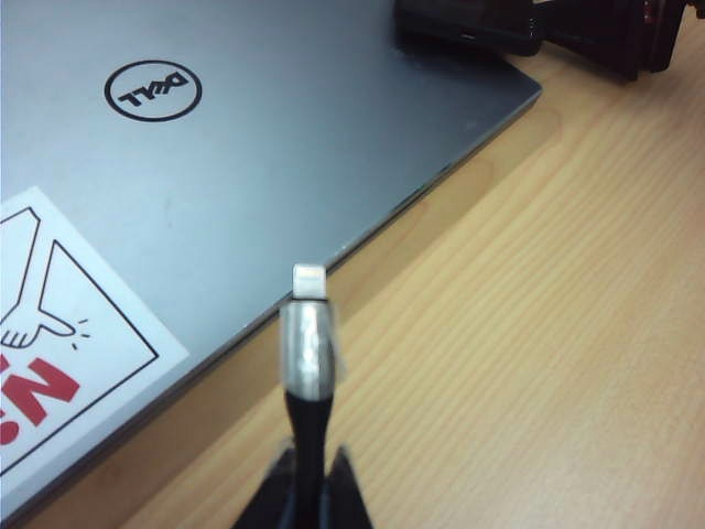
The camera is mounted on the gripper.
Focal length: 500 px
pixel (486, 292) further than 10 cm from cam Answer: yes
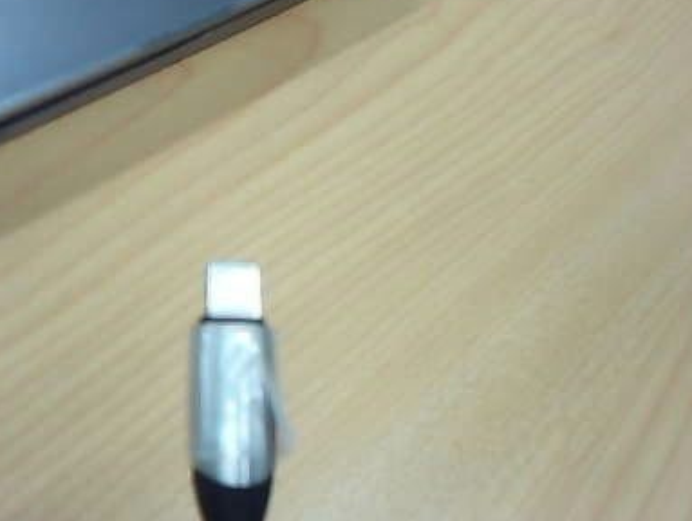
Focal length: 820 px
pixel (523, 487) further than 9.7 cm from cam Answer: yes
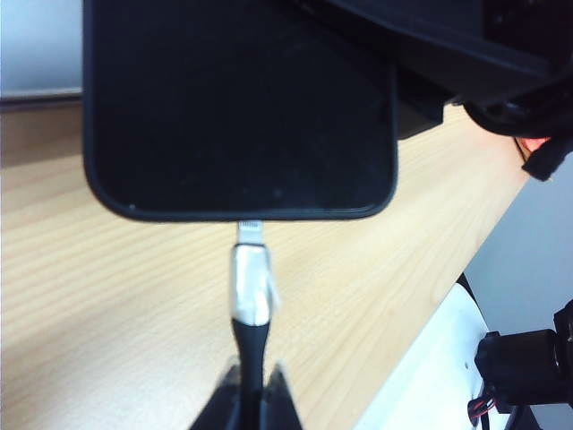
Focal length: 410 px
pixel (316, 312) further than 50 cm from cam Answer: no
